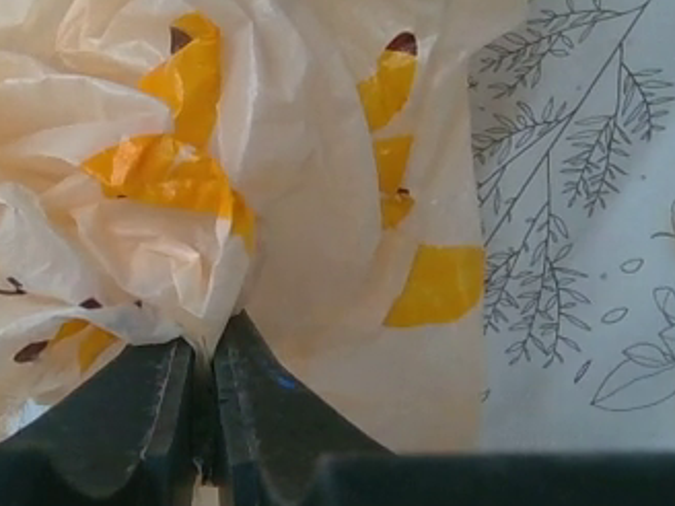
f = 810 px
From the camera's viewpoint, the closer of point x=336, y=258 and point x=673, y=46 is point x=336, y=258.
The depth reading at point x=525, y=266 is 26.6 cm.
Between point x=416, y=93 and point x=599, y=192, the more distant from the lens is point x=599, y=192.
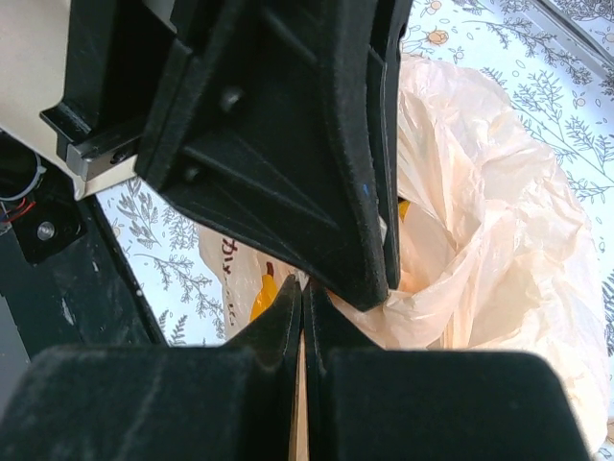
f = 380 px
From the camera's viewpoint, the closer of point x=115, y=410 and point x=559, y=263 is point x=115, y=410.
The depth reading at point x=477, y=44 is 36.7 cm.
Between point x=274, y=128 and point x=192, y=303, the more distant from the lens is point x=192, y=303.
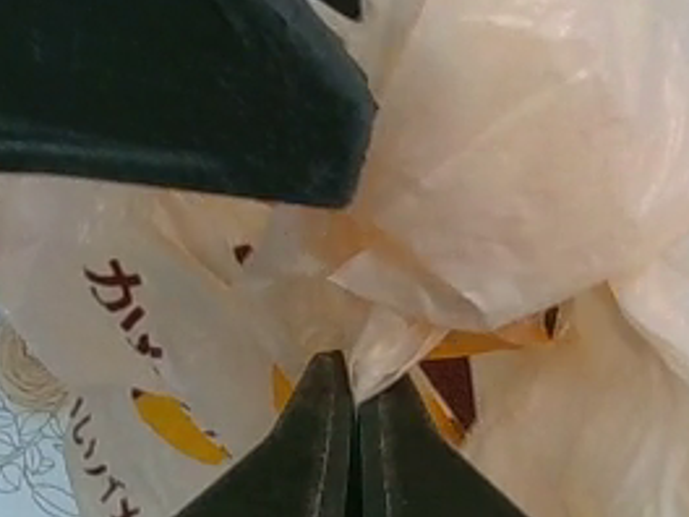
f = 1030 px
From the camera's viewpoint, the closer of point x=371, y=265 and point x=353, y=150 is point x=353, y=150.
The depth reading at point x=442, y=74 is 11.2 cm.
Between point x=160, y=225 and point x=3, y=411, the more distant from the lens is point x=3, y=411.
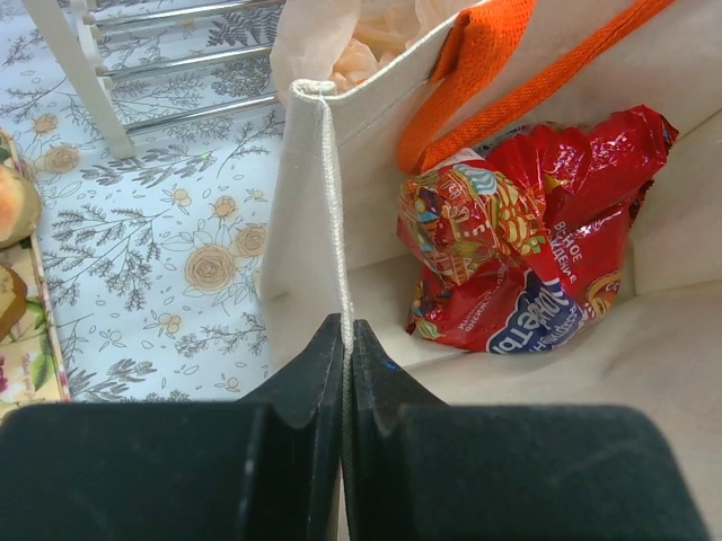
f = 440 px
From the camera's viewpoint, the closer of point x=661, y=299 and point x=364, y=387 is point x=364, y=387.
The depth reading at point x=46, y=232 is 34.6 cm.
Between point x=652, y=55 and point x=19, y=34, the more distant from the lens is point x=19, y=34.
